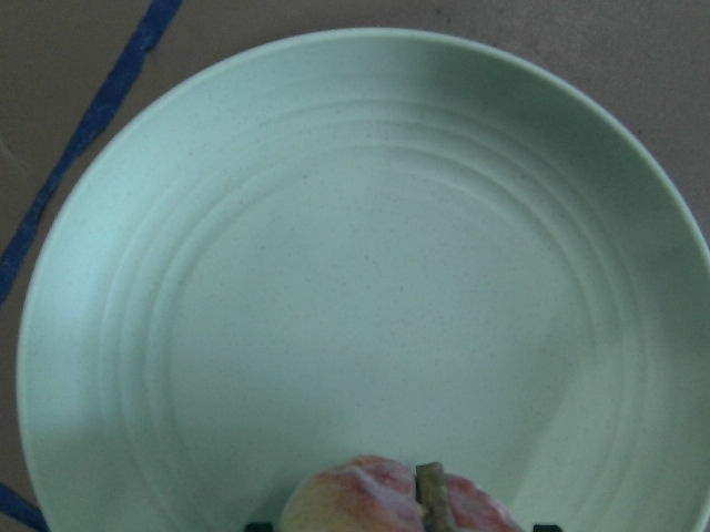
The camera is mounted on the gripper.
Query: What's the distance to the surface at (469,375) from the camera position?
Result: Maybe 183 millimeters.
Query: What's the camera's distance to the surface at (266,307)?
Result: Maybe 185 millimeters.
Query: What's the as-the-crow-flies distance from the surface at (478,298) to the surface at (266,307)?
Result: Estimated: 76 millimeters.
